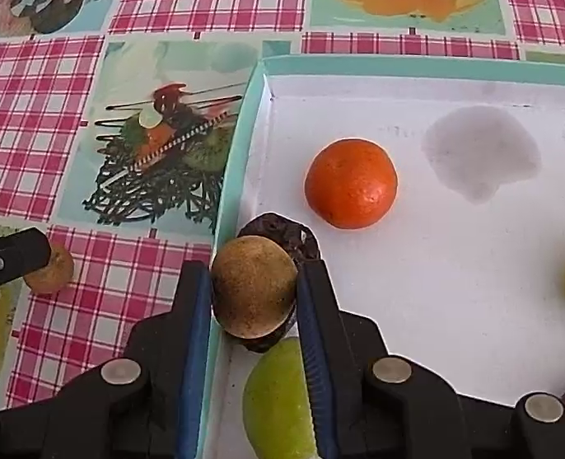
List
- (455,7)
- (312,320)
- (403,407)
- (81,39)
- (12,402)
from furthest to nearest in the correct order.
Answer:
(81,39)
(455,7)
(12,402)
(312,320)
(403,407)

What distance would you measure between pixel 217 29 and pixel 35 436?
0.252 m

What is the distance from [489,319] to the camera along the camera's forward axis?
206mm

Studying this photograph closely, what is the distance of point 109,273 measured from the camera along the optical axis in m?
0.236

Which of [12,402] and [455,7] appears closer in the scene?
[12,402]

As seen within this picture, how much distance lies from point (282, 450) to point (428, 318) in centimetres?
8.2

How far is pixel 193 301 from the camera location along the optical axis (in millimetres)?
101

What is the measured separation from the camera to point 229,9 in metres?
0.275

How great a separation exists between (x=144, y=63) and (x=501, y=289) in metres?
0.225

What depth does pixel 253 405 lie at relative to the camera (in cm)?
17.9

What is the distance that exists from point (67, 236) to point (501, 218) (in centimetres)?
21.4

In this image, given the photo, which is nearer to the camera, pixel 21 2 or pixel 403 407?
pixel 403 407

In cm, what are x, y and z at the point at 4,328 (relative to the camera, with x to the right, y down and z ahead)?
(-14.1, 5.6, 23.1)

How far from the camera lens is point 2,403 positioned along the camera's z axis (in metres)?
0.216

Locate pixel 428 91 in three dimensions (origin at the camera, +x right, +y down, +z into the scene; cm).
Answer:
(7.4, -6.7, 23.7)

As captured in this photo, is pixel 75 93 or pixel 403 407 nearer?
pixel 403 407

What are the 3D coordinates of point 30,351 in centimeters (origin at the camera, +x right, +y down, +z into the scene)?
(-12.3, 6.5, 22.5)

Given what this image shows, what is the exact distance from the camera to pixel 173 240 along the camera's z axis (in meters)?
0.238

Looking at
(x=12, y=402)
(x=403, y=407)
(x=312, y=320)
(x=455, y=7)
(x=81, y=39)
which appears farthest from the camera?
(x=81, y=39)

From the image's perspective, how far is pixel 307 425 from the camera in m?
0.173

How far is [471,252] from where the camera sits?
0.217m

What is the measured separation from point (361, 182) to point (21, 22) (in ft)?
0.872

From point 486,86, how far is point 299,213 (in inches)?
4.43
